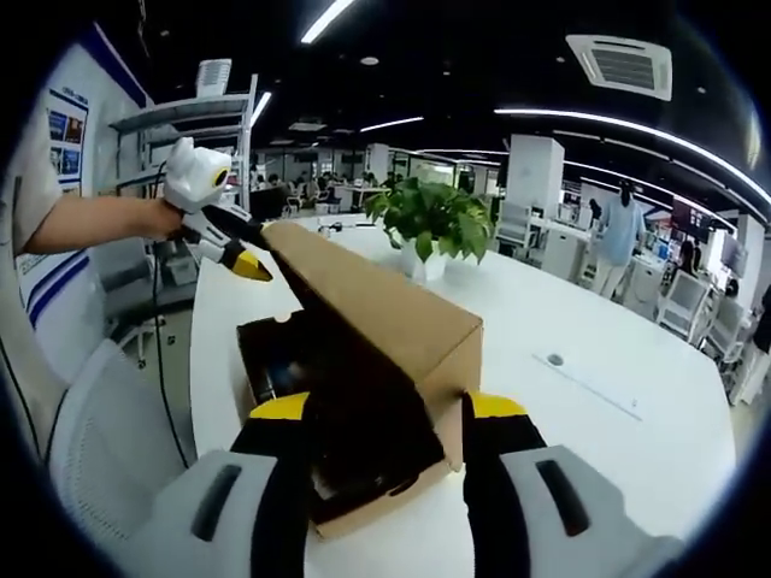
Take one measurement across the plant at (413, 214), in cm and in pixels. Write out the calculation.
Actual size: about 35.0 cm
Endpoints: (371, 198), (487, 244)
Size in the image = sqrt((487 - 371)^2 + (244 - 198)^2) = 125 px
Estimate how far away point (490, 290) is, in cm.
70.7
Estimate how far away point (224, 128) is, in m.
2.196
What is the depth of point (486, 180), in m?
5.452
